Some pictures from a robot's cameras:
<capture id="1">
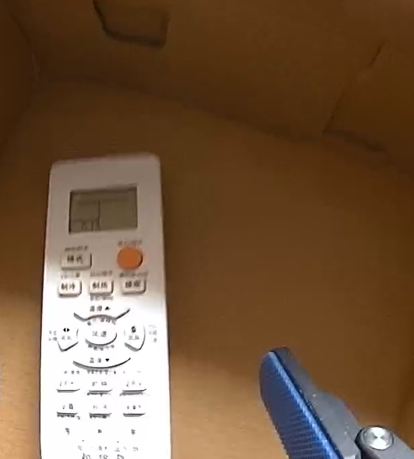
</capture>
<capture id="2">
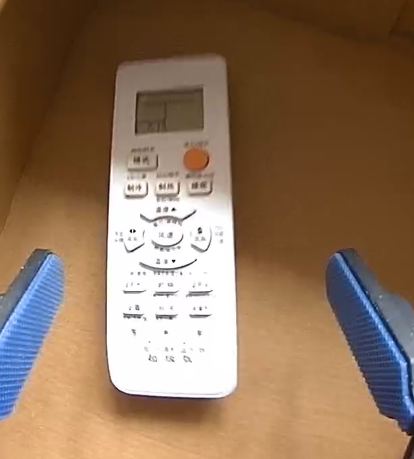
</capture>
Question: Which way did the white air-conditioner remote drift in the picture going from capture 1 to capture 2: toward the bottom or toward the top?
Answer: toward the top

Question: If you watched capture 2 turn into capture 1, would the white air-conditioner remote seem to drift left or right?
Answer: left

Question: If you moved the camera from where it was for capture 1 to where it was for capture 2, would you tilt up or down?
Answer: down

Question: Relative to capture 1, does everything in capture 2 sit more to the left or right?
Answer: right

